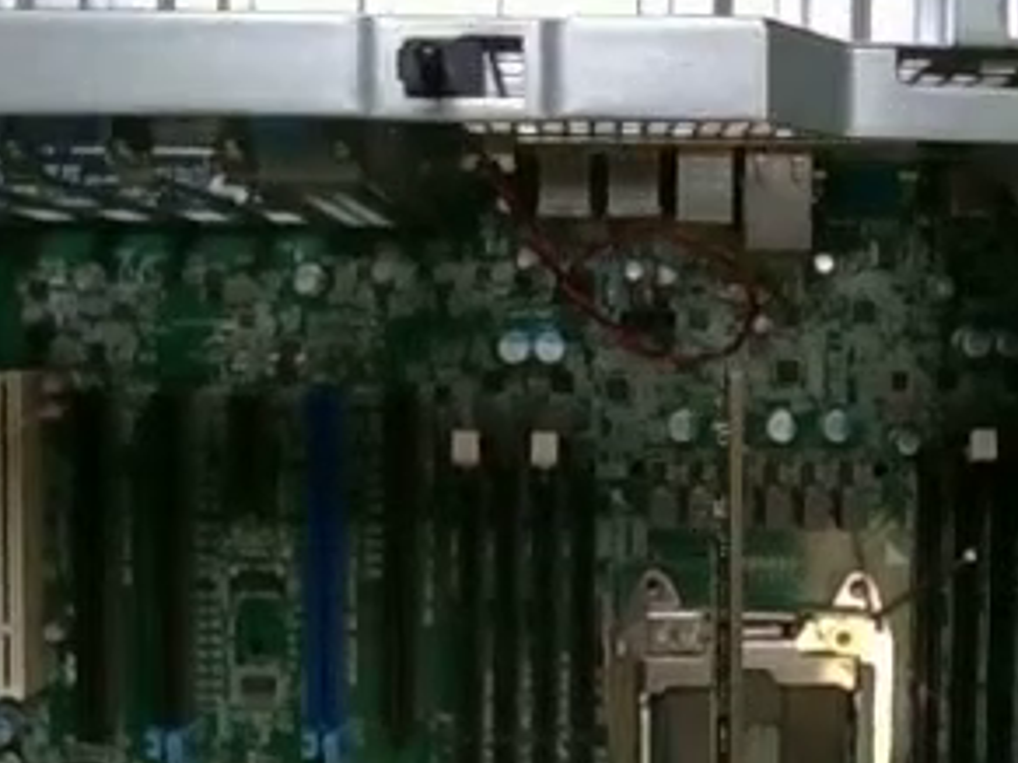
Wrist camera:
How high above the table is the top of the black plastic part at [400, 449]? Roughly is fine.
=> 2 cm.
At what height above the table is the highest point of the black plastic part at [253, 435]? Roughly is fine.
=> 2 cm.
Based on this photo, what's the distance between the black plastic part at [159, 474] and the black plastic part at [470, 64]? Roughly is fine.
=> 20 cm.
